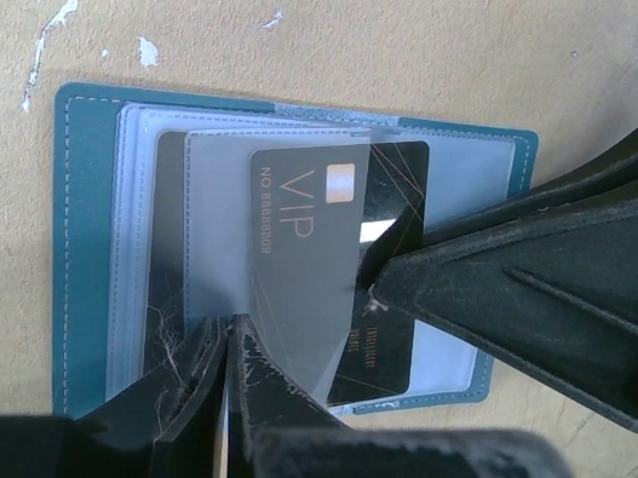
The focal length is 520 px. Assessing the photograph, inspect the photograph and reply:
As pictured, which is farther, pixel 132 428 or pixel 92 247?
pixel 92 247

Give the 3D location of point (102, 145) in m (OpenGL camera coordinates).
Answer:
(-0.056, 0.024, -0.129)

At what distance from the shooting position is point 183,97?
0.137 meters

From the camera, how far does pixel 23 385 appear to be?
0.136 meters

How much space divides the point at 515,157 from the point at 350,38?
7.3 cm

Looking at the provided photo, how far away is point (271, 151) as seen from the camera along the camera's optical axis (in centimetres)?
14.4

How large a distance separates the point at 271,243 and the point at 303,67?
5.2 centimetres

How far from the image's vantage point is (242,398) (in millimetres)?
83

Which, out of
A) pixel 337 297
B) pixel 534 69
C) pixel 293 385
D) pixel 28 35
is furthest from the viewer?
pixel 534 69

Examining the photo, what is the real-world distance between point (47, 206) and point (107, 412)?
0.075m

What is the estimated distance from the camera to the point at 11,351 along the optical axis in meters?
0.133

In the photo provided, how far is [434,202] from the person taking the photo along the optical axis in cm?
17.5

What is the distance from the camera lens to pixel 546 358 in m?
0.155

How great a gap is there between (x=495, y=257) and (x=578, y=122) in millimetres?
90

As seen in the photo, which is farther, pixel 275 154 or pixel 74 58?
pixel 275 154

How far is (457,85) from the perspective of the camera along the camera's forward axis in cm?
17.9

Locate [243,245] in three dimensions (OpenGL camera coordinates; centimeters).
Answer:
(-2.2, -0.2, -14.7)

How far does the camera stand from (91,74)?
126mm

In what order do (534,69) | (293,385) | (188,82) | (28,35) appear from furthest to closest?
(534,69), (188,82), (28,35), (293,385)

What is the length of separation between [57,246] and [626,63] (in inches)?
8.42

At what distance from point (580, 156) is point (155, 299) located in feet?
0.557

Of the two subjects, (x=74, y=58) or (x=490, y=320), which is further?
(x=490, y=320)

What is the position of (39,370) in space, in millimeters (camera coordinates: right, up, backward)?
(-79, -37, -138)
